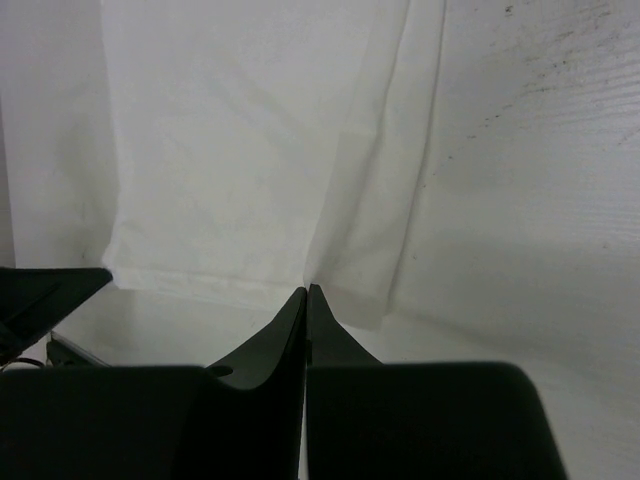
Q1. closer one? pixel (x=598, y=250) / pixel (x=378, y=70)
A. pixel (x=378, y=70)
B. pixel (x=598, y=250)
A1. B

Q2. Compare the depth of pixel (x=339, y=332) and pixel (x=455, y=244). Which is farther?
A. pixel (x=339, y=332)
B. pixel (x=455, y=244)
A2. B

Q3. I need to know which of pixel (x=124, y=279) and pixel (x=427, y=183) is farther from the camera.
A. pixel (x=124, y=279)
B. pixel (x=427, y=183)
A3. A

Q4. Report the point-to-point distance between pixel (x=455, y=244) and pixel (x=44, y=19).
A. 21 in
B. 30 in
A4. A

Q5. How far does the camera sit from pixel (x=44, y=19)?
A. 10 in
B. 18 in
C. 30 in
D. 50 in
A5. B

